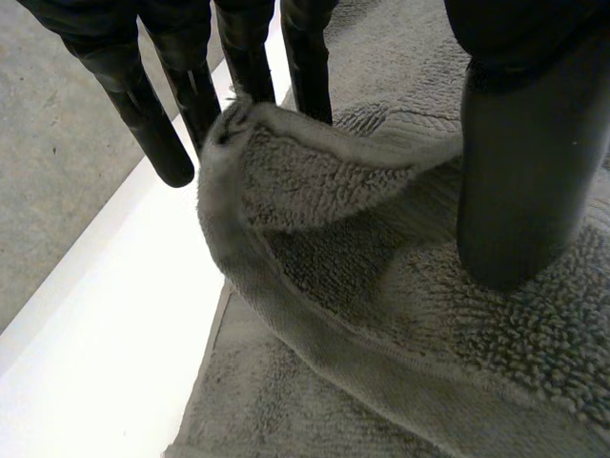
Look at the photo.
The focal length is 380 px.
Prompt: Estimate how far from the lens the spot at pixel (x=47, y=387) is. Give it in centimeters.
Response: About 33.7cm.

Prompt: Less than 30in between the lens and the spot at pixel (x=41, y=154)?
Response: Yep.

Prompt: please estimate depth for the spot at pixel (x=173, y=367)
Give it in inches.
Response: About 9.6in.

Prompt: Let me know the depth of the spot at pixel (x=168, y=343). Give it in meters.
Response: About 0.262m.

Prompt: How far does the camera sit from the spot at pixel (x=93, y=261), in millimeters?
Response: About 454mm.

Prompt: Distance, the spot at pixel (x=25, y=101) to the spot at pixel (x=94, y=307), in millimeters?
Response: About 335mm.

